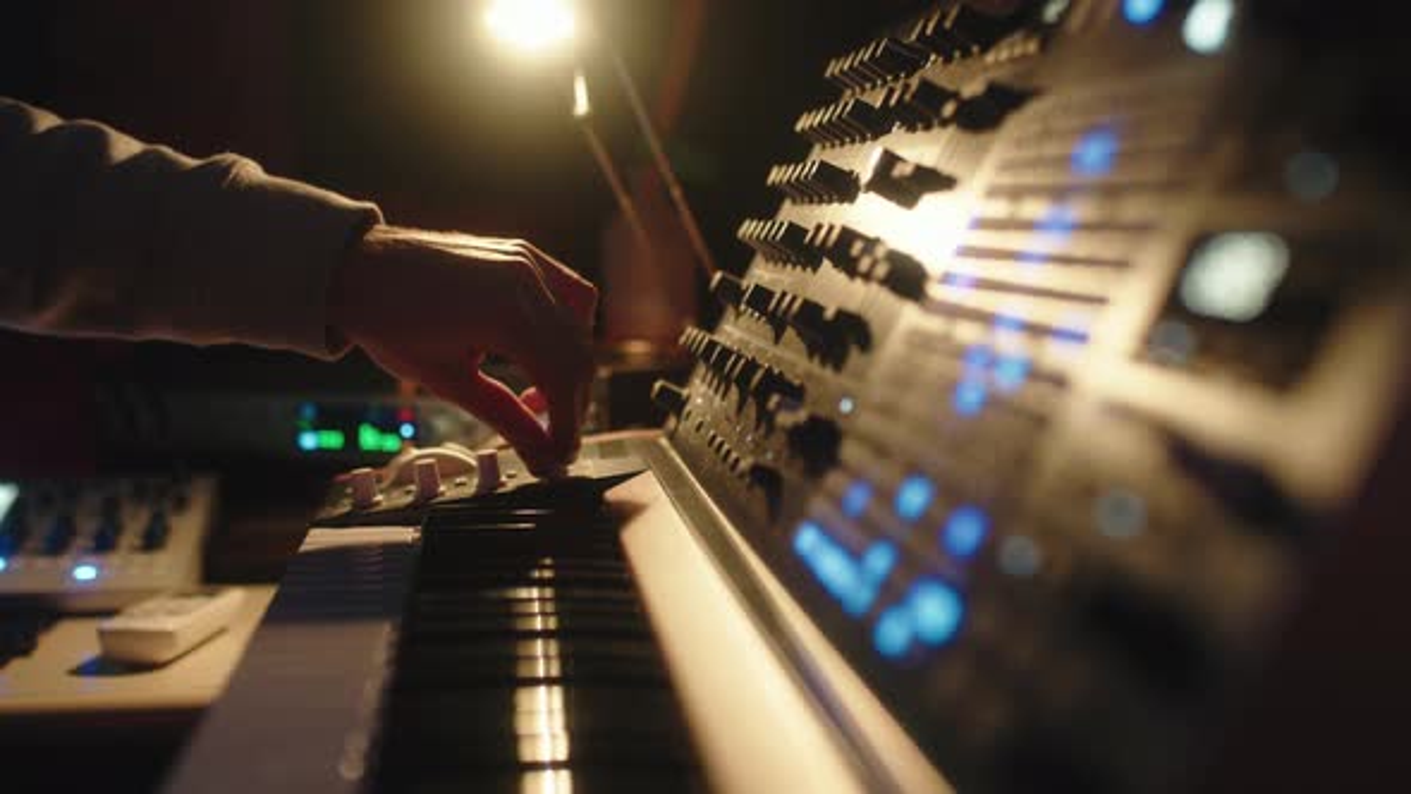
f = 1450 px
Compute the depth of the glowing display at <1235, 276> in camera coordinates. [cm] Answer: Roughly 45 centimeters.
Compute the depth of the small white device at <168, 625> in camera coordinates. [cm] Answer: Roughly 104 centimeters.
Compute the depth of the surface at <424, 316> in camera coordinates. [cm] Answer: Roughly 82 centimeters.
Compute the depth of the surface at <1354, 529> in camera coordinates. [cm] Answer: Roughly 39 centimeters.
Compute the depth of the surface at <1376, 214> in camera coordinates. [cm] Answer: Roughly 41 centimeters.
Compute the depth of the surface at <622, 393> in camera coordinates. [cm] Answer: Roughly 118 centimeters.
